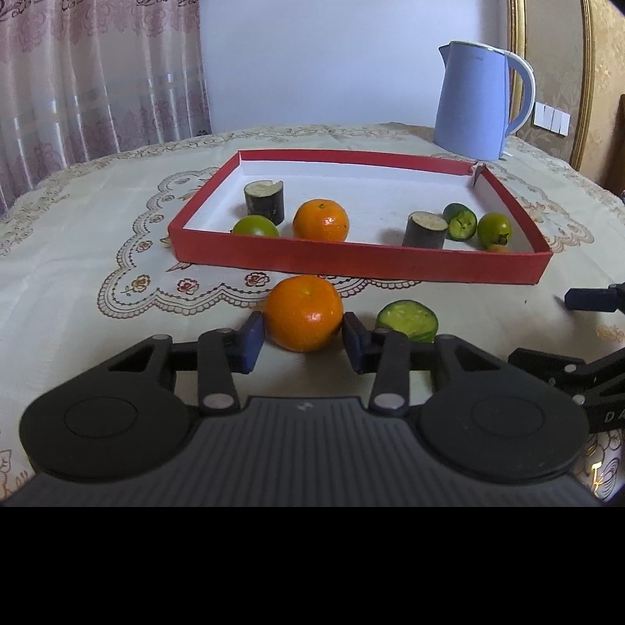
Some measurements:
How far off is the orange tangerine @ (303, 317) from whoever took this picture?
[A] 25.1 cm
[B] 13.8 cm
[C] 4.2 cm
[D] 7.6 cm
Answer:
[B]
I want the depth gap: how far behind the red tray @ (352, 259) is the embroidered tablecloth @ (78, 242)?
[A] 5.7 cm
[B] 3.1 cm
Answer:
[A]
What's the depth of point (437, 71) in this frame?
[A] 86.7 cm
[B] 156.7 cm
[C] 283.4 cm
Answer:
[A]
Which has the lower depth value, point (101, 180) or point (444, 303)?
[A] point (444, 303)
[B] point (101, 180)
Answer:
[A]
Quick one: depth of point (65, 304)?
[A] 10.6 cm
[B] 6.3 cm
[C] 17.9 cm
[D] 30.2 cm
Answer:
[C]
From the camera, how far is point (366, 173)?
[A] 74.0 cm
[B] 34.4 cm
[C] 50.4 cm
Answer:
[B]
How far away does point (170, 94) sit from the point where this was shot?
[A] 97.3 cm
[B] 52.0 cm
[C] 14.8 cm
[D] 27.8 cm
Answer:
[A]
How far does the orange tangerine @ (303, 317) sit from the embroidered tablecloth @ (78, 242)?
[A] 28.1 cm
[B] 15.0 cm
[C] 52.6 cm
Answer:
[A]
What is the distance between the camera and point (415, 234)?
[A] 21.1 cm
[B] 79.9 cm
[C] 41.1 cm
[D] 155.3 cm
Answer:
[A]
